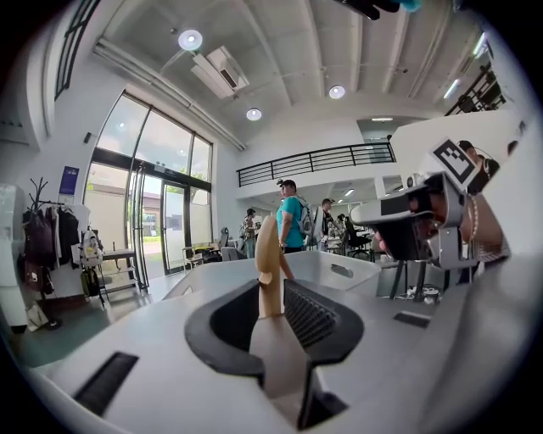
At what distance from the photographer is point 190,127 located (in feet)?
11.513

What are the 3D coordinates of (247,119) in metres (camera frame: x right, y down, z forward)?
(-1.063, -4.508, 5.117)

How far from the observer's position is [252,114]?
152.22 inches

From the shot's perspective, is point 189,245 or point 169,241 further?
point 189,245

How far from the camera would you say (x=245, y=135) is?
5.630m

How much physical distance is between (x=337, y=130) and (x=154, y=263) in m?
7.345

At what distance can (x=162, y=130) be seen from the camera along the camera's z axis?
8.639 feet

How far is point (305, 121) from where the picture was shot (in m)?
4.594

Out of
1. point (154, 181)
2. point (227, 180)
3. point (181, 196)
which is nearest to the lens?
point (154, 181)

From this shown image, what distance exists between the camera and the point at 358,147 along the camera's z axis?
3900 mm

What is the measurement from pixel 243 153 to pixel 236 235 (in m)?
3.857

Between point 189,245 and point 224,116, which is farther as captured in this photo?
point 224,116

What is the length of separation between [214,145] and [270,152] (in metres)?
2.349

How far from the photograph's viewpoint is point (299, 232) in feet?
5.327

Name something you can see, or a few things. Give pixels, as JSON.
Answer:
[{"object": "hanger", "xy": [268, 264]}]

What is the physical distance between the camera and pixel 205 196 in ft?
13.927

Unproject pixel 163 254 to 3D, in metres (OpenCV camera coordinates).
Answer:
(-2.709, 0.985, 2.625)

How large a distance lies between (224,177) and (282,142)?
2841mm
